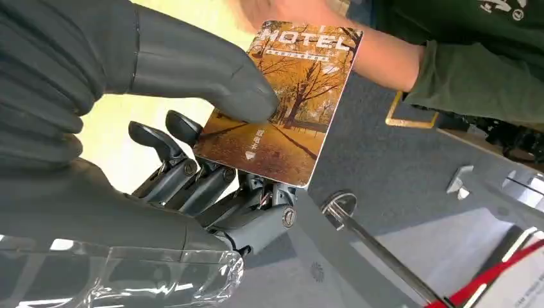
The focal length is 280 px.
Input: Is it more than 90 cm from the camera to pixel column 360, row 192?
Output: yep
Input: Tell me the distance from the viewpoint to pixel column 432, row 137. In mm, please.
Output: 2329 mm
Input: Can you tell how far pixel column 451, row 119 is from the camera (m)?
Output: 2.315 m
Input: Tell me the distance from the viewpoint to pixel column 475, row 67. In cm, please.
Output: 46.2 cm
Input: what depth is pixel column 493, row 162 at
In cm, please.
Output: 334.3 cm
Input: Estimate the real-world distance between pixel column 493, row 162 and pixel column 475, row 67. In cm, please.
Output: 372.1 cm
